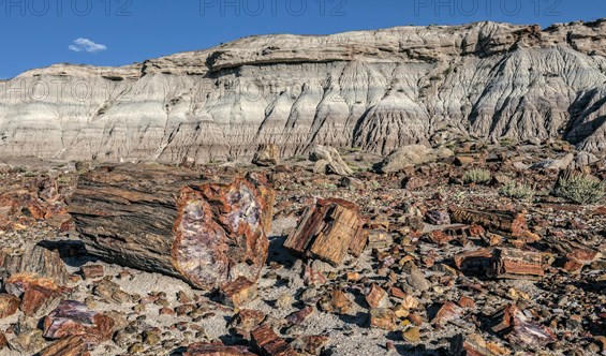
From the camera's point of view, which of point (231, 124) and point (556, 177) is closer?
point (556, 177)

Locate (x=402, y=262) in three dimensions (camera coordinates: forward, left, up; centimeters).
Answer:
(698, -157, -132)

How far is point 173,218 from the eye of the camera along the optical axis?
20.5 ft

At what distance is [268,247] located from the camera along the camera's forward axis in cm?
788

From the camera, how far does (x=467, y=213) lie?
29.1 feet

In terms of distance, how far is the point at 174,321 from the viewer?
5.75 m

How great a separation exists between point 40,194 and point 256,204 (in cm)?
1112

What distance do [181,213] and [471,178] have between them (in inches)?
456

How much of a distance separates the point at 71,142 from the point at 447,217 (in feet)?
163

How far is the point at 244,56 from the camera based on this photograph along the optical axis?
4792 centimetres

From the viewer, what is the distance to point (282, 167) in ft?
73.6

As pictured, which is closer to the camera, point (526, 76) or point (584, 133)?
point (584, 133)

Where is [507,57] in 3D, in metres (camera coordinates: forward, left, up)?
(41.44, -19.07, 11.24)

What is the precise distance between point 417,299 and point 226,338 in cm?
249

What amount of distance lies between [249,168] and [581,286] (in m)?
21.9

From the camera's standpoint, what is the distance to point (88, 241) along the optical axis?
699cm

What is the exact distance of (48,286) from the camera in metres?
6.39

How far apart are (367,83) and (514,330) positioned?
41.2 metres

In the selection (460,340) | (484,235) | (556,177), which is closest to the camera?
(460,340)

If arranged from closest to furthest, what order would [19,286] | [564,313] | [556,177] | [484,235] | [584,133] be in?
[564,313] < [19,286] < [484,235] < [556,177] < [584,133]

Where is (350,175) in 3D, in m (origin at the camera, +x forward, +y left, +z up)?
(20.42, -2.16, 0.12)

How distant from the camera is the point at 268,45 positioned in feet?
160

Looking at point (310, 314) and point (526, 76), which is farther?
point (526, 76)
